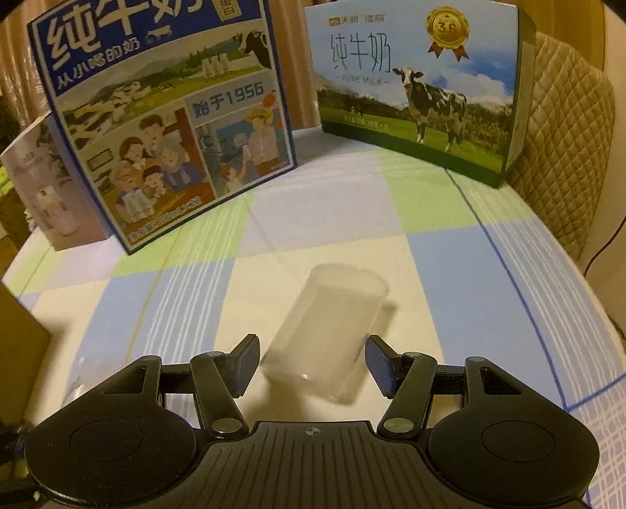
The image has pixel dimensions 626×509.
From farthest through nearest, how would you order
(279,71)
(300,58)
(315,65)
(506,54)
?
(300,58) > (315,65) > (279,71) > (506,54)

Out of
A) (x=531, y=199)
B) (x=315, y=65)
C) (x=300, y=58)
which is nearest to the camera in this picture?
(x=315, y=65)

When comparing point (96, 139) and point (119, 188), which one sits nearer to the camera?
point (96, 139)

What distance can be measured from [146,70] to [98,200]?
12.9cm

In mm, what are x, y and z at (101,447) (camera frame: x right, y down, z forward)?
(-43, 36, 40)

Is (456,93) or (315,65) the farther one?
(315,65)

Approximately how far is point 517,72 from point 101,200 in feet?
1.336

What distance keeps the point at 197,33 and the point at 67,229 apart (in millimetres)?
291

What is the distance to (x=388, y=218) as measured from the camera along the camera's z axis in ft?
0.826

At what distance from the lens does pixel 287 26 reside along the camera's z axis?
332mm

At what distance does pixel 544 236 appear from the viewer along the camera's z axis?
0.209 m

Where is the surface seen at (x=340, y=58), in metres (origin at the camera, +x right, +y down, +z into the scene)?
(0.035, -0.268, 0.299)

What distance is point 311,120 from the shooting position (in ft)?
1.398

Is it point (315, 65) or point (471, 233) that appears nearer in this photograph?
point (471, 233)

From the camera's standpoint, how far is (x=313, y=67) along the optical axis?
338 mm

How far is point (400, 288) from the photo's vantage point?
199 millimetres

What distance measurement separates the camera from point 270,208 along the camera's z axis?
0.936 ft

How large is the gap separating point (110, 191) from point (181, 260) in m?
0.102

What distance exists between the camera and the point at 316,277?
0.709 ft

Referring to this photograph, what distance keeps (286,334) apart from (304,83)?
384mm

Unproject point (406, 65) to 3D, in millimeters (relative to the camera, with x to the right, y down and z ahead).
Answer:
(101, -221, 247)

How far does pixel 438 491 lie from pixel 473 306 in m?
0.167

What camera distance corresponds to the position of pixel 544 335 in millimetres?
150
